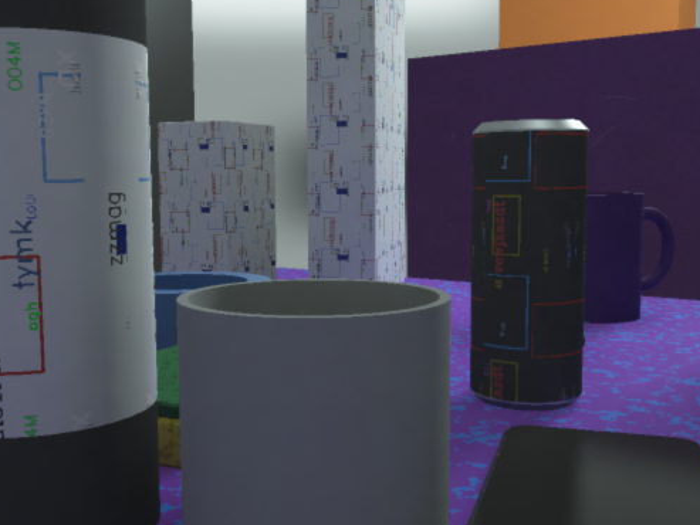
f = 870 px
depth reading for the spot at [263, 406]	21.2 centimetres.
d(the box @ [355, 105], the can @ [528, 263])	32.5 centimetres.
the box @ [355, 105] depth estimate	68.9 centimetres.
proximity winner the mug @ [314, 446] vs the can @ [528, 263]	The mug.
true distance the spot at [382, 464] to the mug @ [314, 446]	1.8 centimetres.
